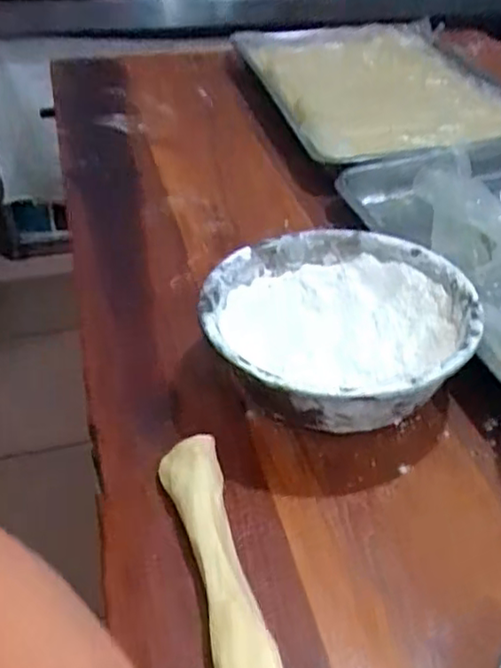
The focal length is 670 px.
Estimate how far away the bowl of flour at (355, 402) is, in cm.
57.2
